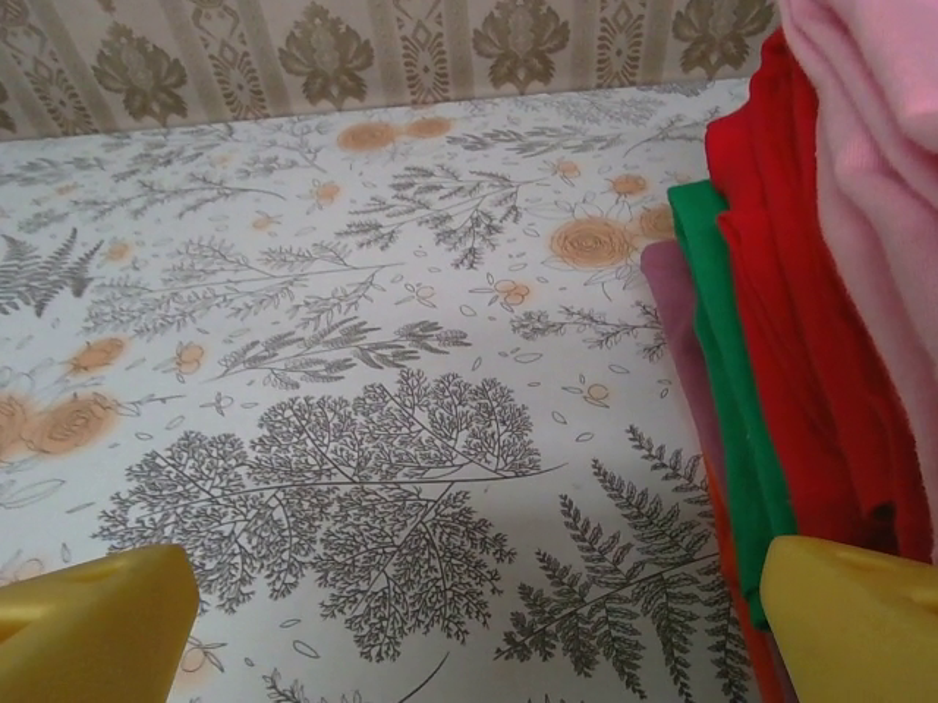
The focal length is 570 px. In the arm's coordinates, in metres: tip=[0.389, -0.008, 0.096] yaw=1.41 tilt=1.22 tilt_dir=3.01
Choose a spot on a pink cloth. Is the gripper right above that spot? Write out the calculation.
Pink cloth: at (877, 186)
Going straight down, the gripper lands at: (505, 699)
Gap right in the picture ~ 0.079 m
Gap up in the picture ~ 0.057 m
Picture right, in the arm's axes = (cos(yaw), sin(yaw)) = (cos(1.41), sin(1.41)) = (0.160, 0.987)
Picture up, in the arm's axes = (-sin(yaw), cos(yaw)) = (-0.987, 0.160)
Move = gap right * picture right + gap up * picture up = 0.079 * (0.160, 0.987) + 0.057 * (-0.987, 0.160) = (-0.044, 0.087) m
Goal = tip + move = (0.389, -0.008) + (-0.044, 0.087) = (0.345, 0.079) m
Distance to move = sqrt((-0.044)**2 + 0.087**2) = 0.097 m
Lined up (within 0.02 m)? 0.097 >= 0.02, so no
